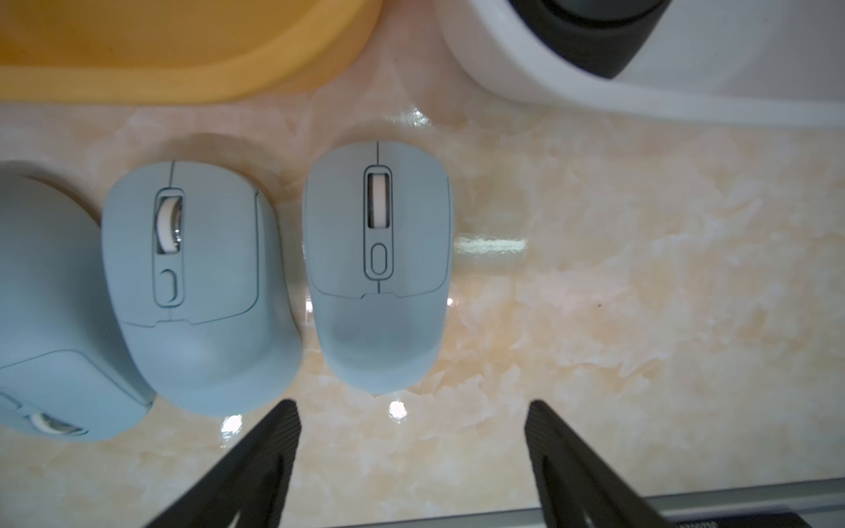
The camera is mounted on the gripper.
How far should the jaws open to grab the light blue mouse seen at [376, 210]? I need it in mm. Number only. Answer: 51
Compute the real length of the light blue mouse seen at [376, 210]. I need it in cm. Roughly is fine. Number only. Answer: 9
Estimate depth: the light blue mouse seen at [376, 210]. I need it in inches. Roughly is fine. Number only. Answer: 4
